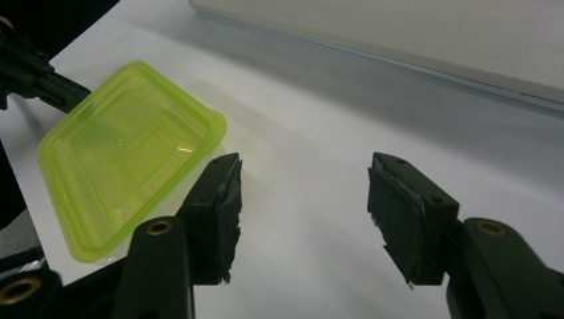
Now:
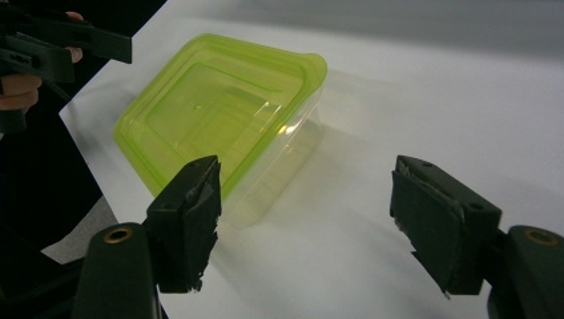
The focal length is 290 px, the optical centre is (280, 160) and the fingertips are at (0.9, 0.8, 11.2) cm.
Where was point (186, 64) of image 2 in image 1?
[118, 89]
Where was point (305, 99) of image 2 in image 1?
[208, 150]
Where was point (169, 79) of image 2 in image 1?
[99, 103]
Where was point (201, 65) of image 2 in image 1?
[130, 94]
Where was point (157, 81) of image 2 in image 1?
[87, 105]
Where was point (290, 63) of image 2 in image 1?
[200, 115]
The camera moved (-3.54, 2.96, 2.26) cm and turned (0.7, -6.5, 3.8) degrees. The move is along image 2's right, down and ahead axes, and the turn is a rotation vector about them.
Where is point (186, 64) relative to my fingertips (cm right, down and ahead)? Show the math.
In image 1: (118, 89)
Lens distortion: small
Corrected for the turn = (118, 89) rotated by (-0.7, 6.5, -3.8) degrees = (155, 106)
Disparity in y = 106 - 64 = 42 px
Pixels from centre = 106 - 160 = -54 px
Depth = (focal length * move down - pixels from centre * move ahead) / disparity = (290 * 2.96 - (-54) * 2.26) / 42 = (858.4 - (-122.04)) / 42 = 980.44 / 42 = 23.3 cm
Right of the camera = (x - centre x) * depth / focal length = (186 - 280) * 23.3 / 290 = -7.6 cm
Down from the camera = (y - centre y) * depth / focal length = (64 - 160) * 23.3 / 290 = -7.7 cm
Offset = (right, down, depth) - fingertips = (-7.6, -7.7, 23.3) - (0.9, 0.8, 11.2) = (-8.5, -8.5, 12.1) cm
Would the fingertips close on that exact spot? no
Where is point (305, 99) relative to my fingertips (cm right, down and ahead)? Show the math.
In image 1: (208, 150)
Lens distortion: small
Corrected for the turn = (208, 150) rotated by (-0.7, 6.5, -3.8) degrees = (242, 157)
Disparity in x = 242 - 305 = -63 px
Pixels from centre = 242 - 280 = -38 px
Depth = (focal length * move right - pixels from centre * move ahead) / disparity = (290 * (-3.54) - (-38) * 2.26) / (-63) = (-1026.6 - (-85.88)) / (-63) = -940.72 / (-63) = 14.9 cm
Right of the camera = (x - centre x) * depth / focal length = (305 - 280) * 14.9 / 290 = 1.3 cm
Down from the camera = (y - centre y) * depth / focal length = (99 - 160) * 14.9 / 290 = -3.1 cm
Offset = (right, down, depth) - fingertips = (1.3, -3.1, 14.9) - (0.9, 0.8, 11.2) = (0.4, -3.9, 3.7) cm
Would the fingertips close on that exact spot? no
